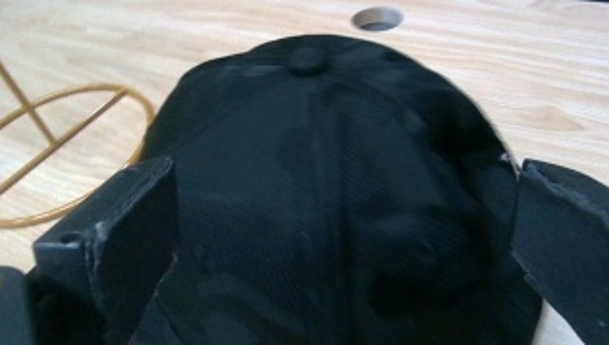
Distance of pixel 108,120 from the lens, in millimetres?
About 355 millimetres.
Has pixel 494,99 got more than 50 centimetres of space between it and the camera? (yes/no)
No.
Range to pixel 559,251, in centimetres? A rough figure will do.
About 8 centimetres.
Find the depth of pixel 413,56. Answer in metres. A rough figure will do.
About 0.37 metres.
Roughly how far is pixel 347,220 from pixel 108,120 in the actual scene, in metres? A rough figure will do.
About 0.30 metres.
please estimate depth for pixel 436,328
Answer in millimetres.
About 127 millimetres.
